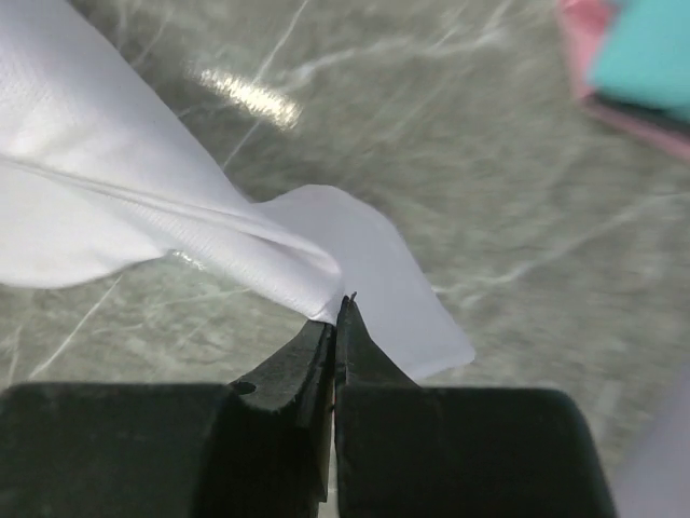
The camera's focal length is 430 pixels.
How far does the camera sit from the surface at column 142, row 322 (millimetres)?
Somewhere near 356 millimetres.
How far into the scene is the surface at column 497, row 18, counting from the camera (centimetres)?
Estimated at 30.2 centimetres.
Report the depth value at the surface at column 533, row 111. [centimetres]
Somewhere near 31.2 centimetres.
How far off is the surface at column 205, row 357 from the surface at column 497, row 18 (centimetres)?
I'd say 34.9 centimetres.
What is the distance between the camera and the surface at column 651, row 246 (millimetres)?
Roughly 326 millimetres from the viewpoint.
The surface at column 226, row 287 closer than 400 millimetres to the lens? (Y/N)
Y.
